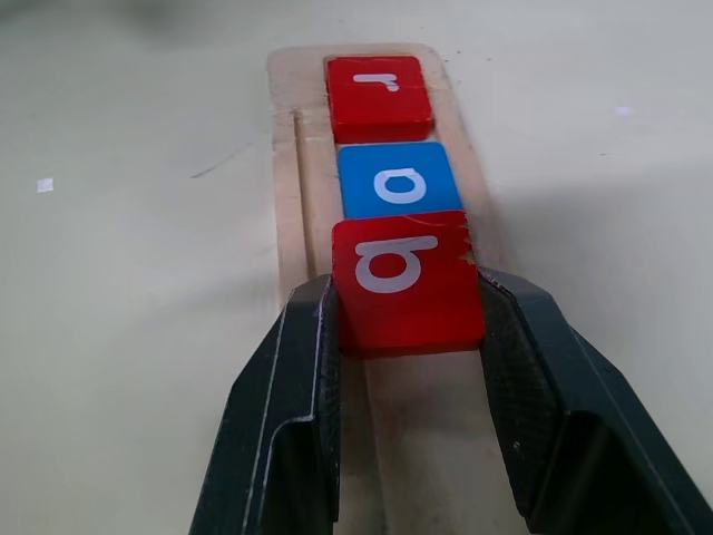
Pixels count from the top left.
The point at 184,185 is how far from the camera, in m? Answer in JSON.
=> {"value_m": 0.130}
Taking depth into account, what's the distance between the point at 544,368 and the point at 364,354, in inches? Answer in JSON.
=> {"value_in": 1.6}
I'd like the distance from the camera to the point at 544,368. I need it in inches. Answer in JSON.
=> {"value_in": 2.6}
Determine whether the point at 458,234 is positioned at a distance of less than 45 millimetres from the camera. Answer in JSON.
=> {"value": false}
